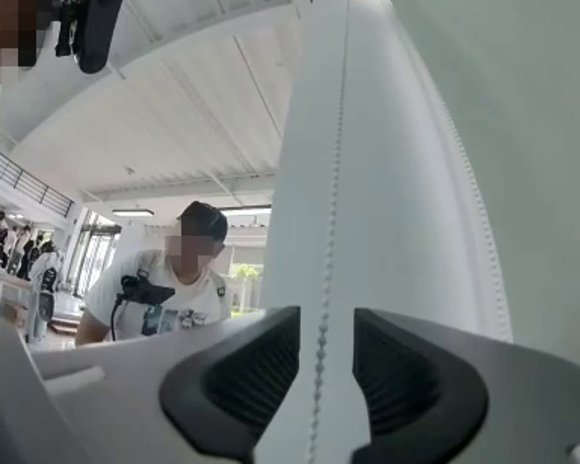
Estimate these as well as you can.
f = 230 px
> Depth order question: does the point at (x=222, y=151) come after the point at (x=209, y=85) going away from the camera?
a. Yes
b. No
a. Yes
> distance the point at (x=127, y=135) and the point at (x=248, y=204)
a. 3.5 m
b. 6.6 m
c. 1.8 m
c. 1.8 m
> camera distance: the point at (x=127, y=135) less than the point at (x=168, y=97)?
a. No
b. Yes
a. No
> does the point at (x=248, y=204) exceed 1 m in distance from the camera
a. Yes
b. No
a. Yes
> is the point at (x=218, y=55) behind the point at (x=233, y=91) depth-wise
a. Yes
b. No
b. No
